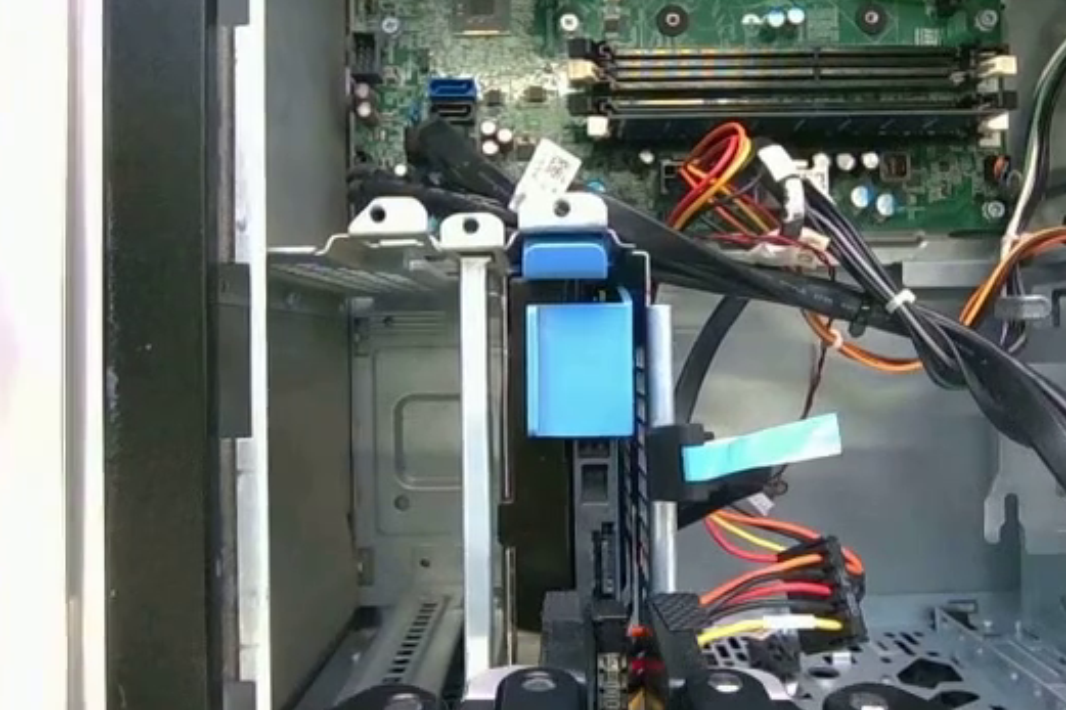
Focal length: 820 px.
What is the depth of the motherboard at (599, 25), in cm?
30.6
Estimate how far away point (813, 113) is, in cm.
27.0
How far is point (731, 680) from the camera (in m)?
0.115
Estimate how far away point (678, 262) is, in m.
0.233
